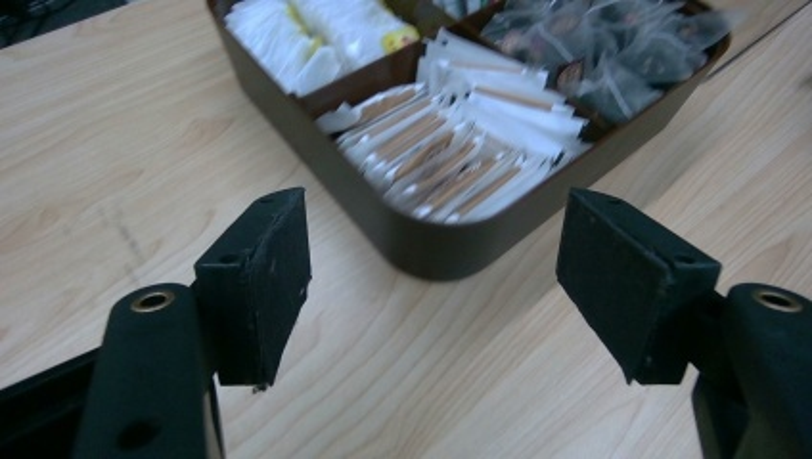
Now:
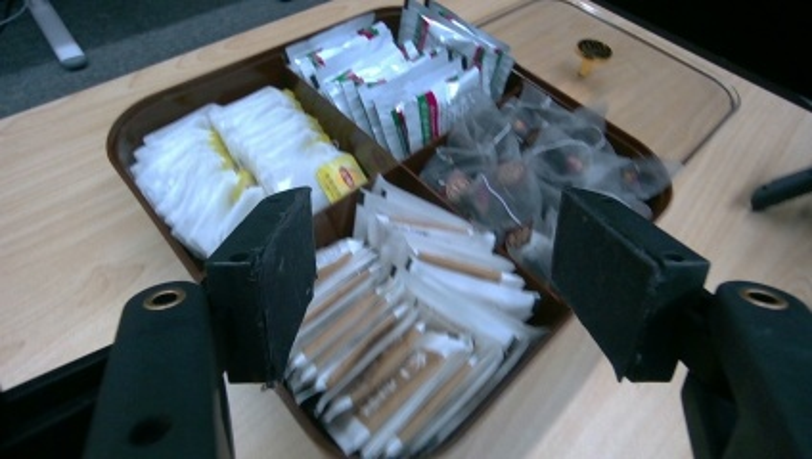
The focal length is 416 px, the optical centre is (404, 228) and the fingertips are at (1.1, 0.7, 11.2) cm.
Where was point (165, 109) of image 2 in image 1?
out of view
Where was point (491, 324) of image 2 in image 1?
[540, 141]
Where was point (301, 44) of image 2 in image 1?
out of view
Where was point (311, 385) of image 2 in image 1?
[381, 176]
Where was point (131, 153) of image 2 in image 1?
[223, 17]
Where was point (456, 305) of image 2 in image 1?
[509, 126]
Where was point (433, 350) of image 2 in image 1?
[487, 158]
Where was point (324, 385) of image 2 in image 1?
[393, 176]
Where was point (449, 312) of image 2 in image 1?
[502, 132]
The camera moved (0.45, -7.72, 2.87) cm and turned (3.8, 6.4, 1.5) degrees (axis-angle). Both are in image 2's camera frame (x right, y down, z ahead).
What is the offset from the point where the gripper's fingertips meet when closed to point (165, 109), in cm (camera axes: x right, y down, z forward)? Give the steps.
In image 1: out of view, so can't triangulate
Depth by eye ≈ 25.6 cm
Right of the camera = (x - centre x) × depth / focal length = (165 - 404) × 25.6 / 416 = -14.7 cm
Down from the camera = (y - centre y) × depth / focal length = (109 - 228) × 25.6 / 416 = -7.3 cm
Offset = (right, down, depth) - fingertips = (-14.7, -7.3, 25.6) - (1.1, 0.7, 11.2) = (-15.8, -8.0, 14.4) cm
Is that point where the fingertips would close? no
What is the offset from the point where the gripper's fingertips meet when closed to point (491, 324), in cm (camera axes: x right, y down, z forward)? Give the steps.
In image 1: (540, 141)
Lens distortion: small
Without the rotation = (540, 141) rotated by (-3.8, -6.4, -1.5) degrees = (487, 169)
Shift in y = 169 - 324 = -155 px
Pixels from centre = 169 - 228 = -59 px
Depth = (focal length × move down - pixels from centre × move ahead) / shift = (416 × (-7.72) - (-59) × 2.87) / (-155) = (-3211.52 - (-169.33)) / (-155) = -3042.19 / (-155) = 19.6 cm
Right of the camera = (x - centre x) × depth / focal length = (491 - 404) × 19.6 / 416 = 4.1 cm
Down from the camera = (y - centre y) × depth / focal length = (324 - 228) × 19.6 / 416 = 4.5 cm
Offset = (right, down, depth) - fingertips = (4.1, 4.5, 19.6) - (1.1, 0.7, 11.2) = (3.0, 3.8, 8.4) cm
Is that point where the fingertips would close? no
